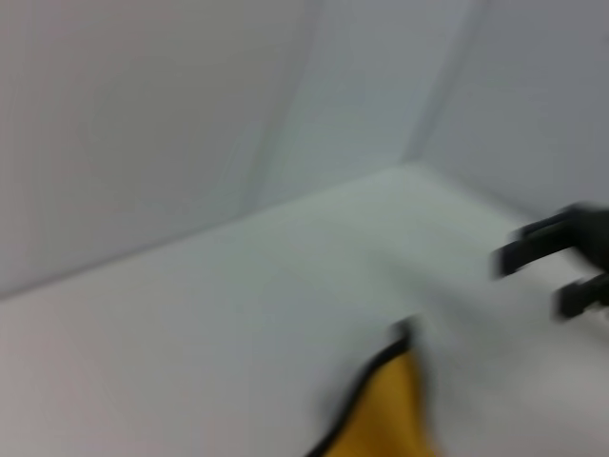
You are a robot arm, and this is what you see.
Tell me the distance from the camera to the spot at (235, 262). -> approx. 50.2 cm
Give me the range from the camera to the spot at (235, 126). -> approx. 48.6 cm
Need to know if the spot at (346, 62) is further from the camera than the spot at (32, 297). Reply YES or NO. -> YES
What's the depth to the spot at (596, 194)? -> approx. 82.0 cm
Please report the distance between the lens and the spot at (244, 161). -> approx. 52.2 cm
How far back from the lens is the spot at (32, 307)? -> approx. 38.5 cm
